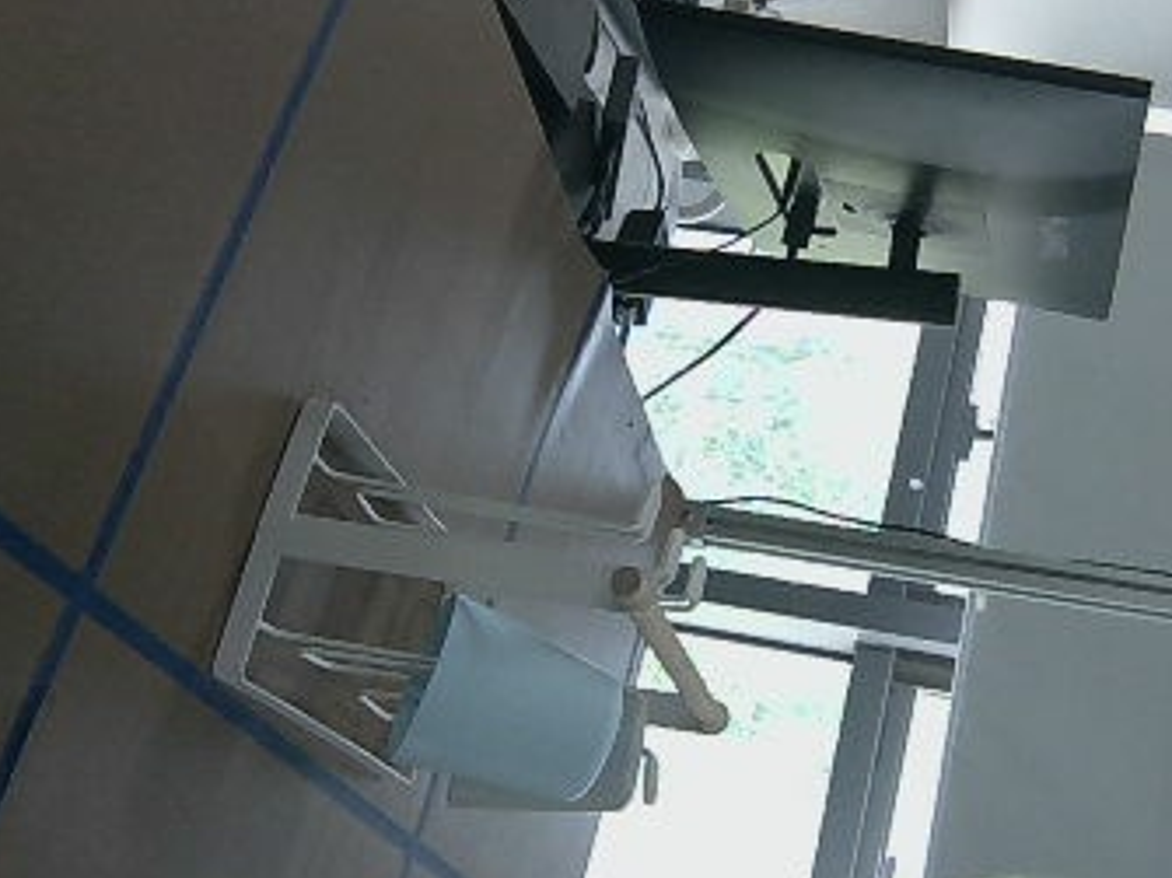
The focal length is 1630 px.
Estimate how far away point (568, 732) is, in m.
0.678
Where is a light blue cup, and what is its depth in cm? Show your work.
Pixel: (509, 715)
Edges: (421, 676), (606, 760)
Size in pixels = sqrt((606 - 421)^2 + (760 - 676)^2) = 203 px
Real size: about 8.7 cm
Distance = focal length * real size / size in pixels = 1630 * 8.7 / 203 = 69.9 cm
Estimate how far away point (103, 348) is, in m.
0.578
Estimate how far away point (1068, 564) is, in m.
1.359
